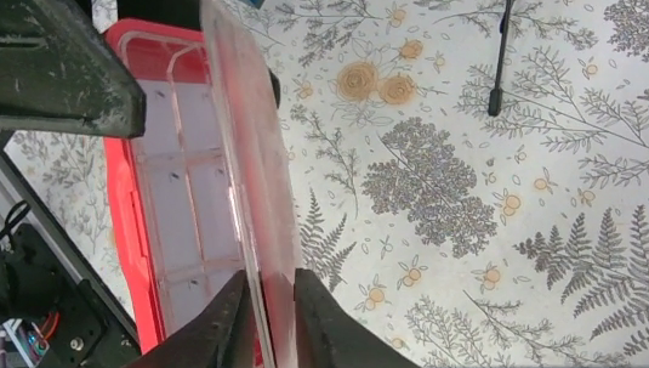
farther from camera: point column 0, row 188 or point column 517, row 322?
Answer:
Point column 0, row 188
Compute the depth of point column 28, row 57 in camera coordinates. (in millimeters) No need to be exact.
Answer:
137 mm
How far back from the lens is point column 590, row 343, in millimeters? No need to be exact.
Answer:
385 mm
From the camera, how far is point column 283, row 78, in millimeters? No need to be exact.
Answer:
535 mm
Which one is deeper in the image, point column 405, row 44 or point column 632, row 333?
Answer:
Point column 405, row 44
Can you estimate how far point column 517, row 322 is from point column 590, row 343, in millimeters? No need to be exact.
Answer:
49 mm
